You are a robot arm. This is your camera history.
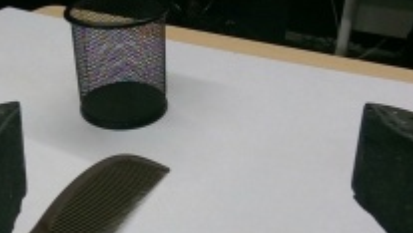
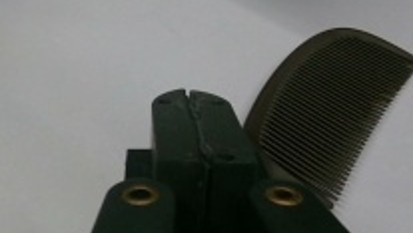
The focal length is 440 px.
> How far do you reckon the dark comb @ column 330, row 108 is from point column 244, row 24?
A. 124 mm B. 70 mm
B
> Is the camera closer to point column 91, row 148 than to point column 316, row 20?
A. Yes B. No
A
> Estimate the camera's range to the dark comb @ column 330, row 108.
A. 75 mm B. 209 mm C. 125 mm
B
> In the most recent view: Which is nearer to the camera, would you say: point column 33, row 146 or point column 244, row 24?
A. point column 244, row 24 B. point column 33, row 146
B
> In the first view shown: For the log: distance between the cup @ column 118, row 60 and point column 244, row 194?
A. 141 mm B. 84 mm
A
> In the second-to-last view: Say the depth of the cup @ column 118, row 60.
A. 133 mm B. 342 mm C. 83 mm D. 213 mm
B
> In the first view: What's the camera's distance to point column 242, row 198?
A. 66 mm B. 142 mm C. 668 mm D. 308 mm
D
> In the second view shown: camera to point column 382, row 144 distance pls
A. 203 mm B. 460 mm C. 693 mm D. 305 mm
A
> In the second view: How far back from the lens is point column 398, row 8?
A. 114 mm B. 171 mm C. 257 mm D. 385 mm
C
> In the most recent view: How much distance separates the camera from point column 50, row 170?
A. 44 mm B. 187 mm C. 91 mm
B
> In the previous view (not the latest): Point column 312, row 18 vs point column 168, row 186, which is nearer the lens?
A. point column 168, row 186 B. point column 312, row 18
A
